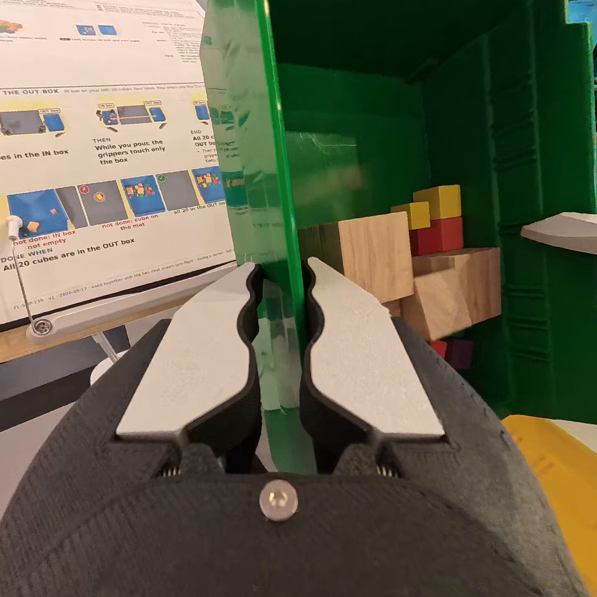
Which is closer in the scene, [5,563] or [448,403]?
[5,563]

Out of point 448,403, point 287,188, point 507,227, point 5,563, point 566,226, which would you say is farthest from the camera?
point 507,227

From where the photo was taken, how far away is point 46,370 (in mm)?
392

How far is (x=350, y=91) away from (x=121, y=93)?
21.9 cm

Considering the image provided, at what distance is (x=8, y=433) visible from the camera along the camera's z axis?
0.326m

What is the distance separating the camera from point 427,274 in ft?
0.667

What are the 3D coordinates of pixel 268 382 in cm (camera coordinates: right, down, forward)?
(-1.6, 4.3, 15.9)

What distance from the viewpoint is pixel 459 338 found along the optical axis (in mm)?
265

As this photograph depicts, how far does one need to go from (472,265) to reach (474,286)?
0.049ft

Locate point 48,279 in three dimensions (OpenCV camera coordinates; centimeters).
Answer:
(-19.7, -1.6, 22.9)

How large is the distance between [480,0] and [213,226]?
0.246 metres

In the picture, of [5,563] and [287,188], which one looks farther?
[287,188]

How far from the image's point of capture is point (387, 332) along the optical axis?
0.295 ft

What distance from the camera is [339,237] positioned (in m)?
0.163

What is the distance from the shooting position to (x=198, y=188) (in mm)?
292

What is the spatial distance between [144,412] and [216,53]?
0.163 m

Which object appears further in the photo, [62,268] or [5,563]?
[62,268]

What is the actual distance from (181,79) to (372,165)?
232 millimetres

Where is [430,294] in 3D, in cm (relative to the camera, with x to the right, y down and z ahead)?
(8.3, -0.3, 20.0)

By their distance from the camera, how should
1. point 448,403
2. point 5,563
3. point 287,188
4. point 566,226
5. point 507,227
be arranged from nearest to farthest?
point 5,563
point 448,403
point 287,188
point 566,226
point 507,227

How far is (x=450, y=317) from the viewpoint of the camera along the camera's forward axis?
0.685 ft

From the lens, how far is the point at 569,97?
0.613ft

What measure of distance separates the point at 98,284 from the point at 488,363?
1.052 feet
